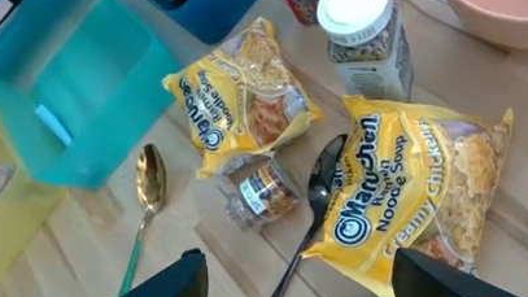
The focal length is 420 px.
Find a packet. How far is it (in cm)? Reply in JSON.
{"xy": [420, 162], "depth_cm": 25.8}
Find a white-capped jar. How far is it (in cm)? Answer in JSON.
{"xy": [369, 49], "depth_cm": 26.4}
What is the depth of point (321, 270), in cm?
32.9
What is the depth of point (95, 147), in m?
0.420
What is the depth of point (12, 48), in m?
0.554
